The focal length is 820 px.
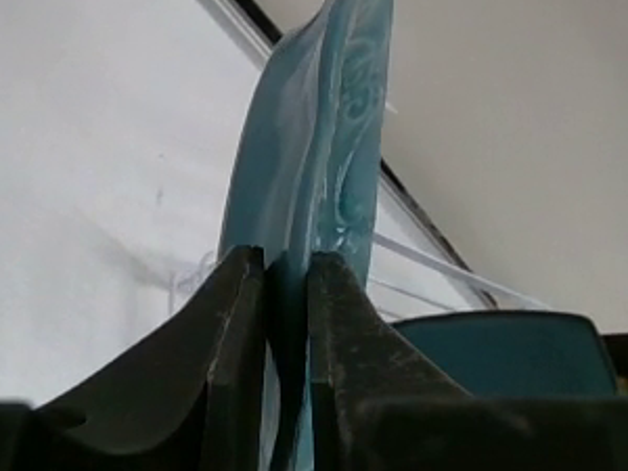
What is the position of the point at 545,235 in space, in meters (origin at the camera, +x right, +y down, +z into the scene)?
(0.206, -0.001, 0.729)

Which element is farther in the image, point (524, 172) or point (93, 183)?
point (524, 172)

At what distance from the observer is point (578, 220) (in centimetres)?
70.7

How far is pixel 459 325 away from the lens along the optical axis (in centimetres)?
47.5

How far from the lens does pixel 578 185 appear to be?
0.676m

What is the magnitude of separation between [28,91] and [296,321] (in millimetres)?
353

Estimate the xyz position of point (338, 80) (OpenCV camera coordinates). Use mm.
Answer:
(4, -27, 140)

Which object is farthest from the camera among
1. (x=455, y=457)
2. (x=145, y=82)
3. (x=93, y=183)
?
(x=145, y=82)

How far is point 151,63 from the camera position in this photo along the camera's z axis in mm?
516

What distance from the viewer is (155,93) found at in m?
0.512

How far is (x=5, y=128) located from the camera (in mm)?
421

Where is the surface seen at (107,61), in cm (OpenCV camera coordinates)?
(-12.4, -10.5, 48.7)

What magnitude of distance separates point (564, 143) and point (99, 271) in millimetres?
386

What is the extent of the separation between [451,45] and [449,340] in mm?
240

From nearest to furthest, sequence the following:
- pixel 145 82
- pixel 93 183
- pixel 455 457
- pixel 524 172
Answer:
pixel 455 457, pixel 93 183, pixel 145 82, pixel 524 172

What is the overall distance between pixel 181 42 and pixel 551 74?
27.3 cm

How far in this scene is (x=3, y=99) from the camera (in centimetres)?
42.4

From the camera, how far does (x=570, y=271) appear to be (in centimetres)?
75.7

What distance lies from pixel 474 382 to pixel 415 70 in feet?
0.873

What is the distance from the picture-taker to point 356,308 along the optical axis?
0.111m

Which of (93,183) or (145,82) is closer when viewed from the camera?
(93,183)

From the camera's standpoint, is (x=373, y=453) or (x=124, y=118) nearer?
(x=373, y=453)

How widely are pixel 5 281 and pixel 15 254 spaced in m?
0.015
